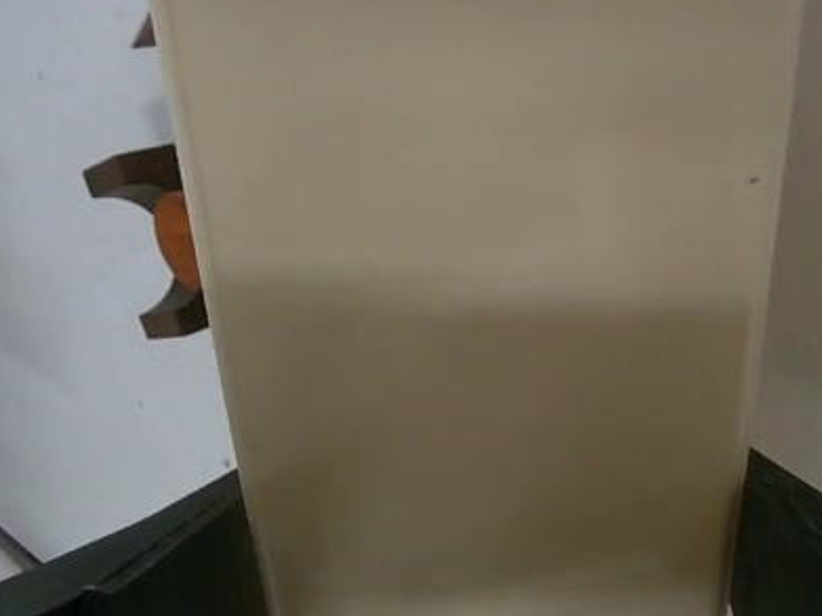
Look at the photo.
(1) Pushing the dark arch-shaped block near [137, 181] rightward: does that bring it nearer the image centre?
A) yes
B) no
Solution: A) yes
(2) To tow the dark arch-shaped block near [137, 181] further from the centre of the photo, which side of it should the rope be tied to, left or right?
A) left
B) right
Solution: A) left
